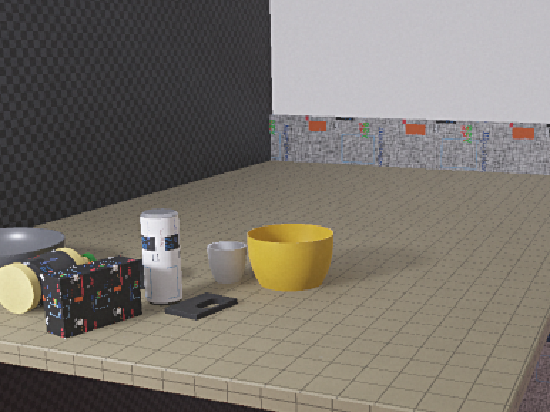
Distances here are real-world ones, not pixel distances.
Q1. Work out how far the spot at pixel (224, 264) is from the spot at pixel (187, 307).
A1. about 14 centimeters

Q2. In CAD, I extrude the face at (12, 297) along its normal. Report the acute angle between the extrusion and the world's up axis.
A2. about 90 degrees

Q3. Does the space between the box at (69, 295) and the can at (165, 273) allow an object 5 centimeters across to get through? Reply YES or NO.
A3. NO

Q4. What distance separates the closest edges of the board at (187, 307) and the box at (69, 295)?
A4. about 3 centimeters

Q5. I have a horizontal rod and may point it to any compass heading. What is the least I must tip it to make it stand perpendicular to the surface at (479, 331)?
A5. about 90 degrees

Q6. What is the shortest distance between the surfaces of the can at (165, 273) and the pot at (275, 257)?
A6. about 11 centimeters

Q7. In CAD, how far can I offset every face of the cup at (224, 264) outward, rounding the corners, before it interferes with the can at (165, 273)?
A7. about 8 centimeters

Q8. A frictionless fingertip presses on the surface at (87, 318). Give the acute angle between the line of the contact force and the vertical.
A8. about 90 degrees

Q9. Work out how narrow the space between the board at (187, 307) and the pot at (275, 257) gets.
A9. about 7 centimeters

